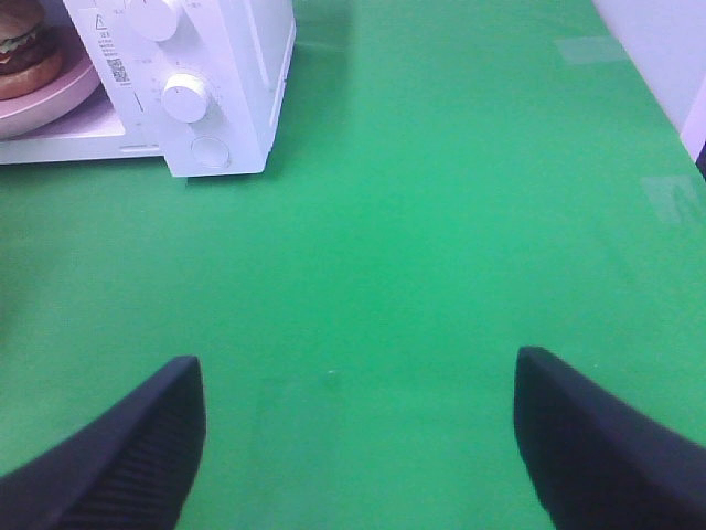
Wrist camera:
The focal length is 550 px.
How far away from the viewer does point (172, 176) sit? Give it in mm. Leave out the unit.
537

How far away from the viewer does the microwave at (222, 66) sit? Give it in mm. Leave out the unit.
448

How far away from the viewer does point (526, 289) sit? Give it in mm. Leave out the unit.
438

